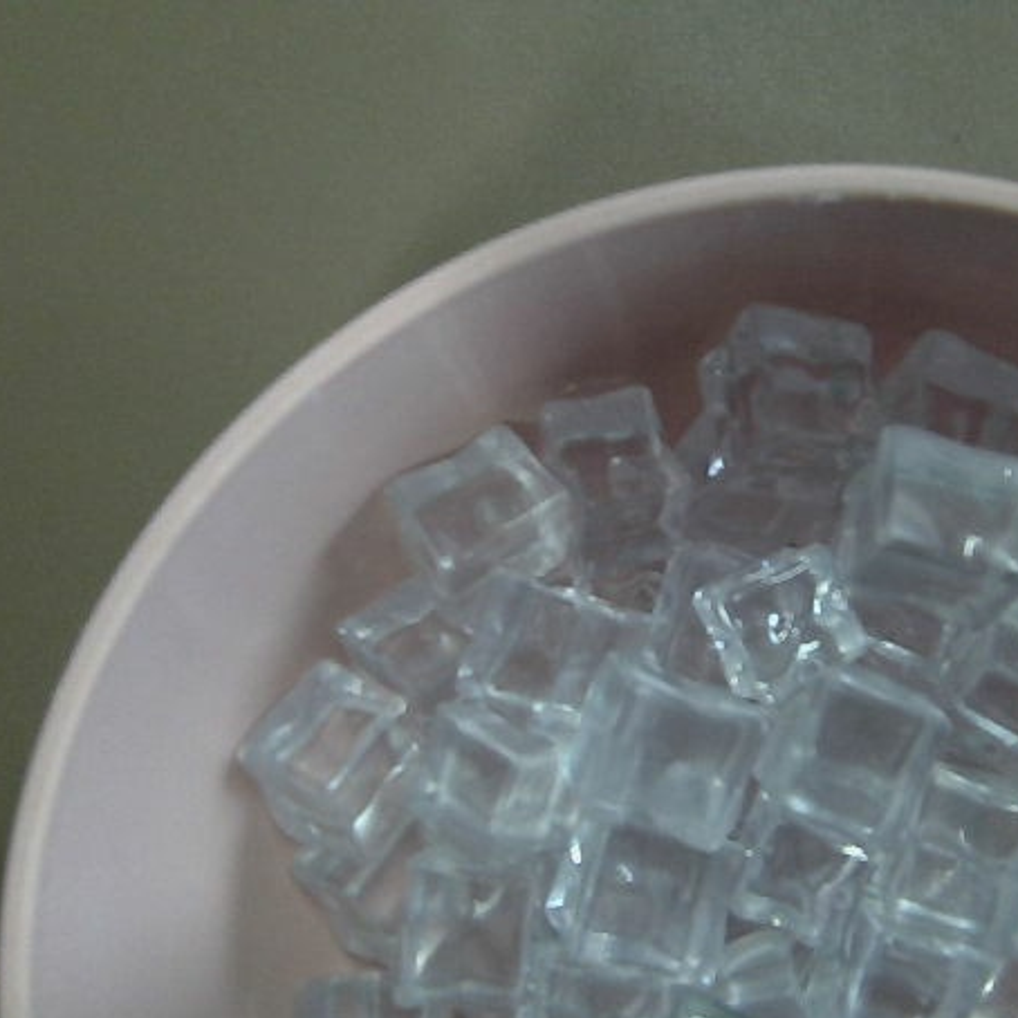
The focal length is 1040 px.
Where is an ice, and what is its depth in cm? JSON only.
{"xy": [478, 510], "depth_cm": 17.0}
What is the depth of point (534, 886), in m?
0.164
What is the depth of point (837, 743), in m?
0.161
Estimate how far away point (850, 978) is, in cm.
16.4
